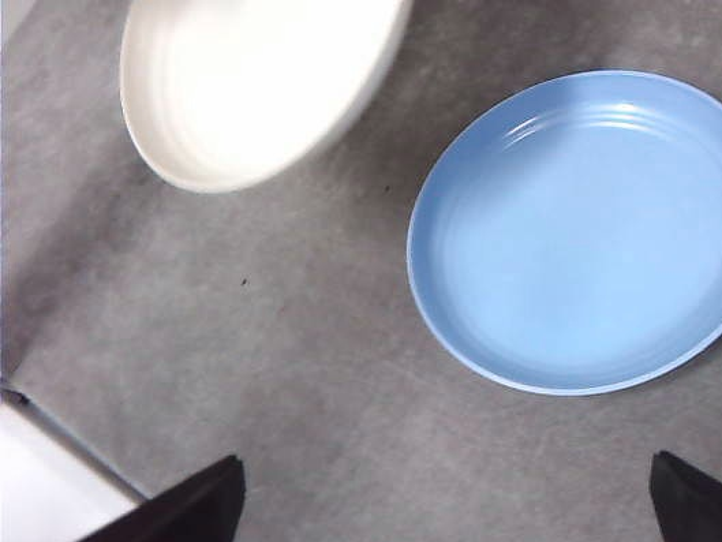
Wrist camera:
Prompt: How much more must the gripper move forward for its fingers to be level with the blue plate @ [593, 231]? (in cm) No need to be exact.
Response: Still 25 cm.

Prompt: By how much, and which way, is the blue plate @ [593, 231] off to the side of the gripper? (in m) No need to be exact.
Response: Approximately 0.08 m to the right.

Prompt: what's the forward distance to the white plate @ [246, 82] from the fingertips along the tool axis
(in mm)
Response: Around 276 mm forward.

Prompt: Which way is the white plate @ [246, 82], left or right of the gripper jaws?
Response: My answer: left.

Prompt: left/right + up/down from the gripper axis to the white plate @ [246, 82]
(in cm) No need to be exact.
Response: Shift 12 cm to the left and 7 cm up.

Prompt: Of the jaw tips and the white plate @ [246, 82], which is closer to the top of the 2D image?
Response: The white plate @ [246, 82] is nearer the top of the 2D image than the jaw tips.

